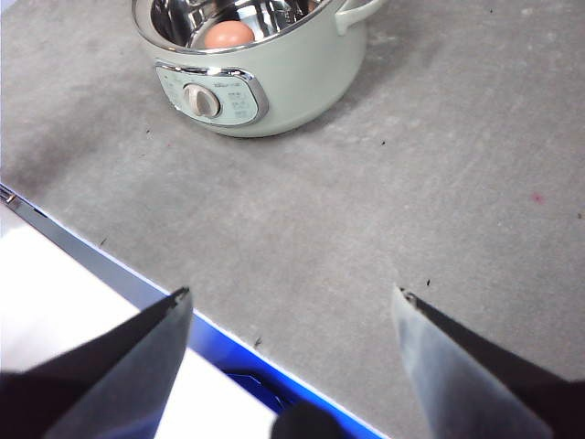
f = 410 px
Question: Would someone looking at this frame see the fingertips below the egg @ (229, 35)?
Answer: Yes.

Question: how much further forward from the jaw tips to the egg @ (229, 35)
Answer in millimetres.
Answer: Approximately 394 mm.

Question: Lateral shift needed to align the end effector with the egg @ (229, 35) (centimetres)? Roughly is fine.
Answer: Left 8 cm.

